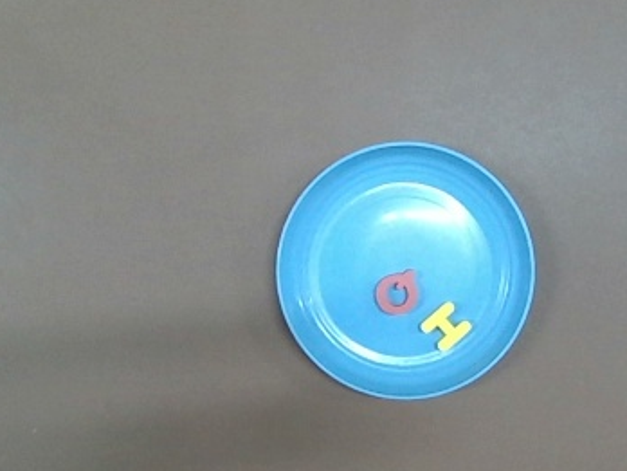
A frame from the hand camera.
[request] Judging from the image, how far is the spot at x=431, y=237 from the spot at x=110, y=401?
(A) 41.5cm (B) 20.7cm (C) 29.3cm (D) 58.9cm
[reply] (C) 29.3cm
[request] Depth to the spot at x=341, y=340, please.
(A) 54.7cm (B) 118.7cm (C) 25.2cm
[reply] (A) 54.7cm
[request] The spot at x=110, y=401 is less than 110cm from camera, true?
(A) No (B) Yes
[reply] (B) Yes
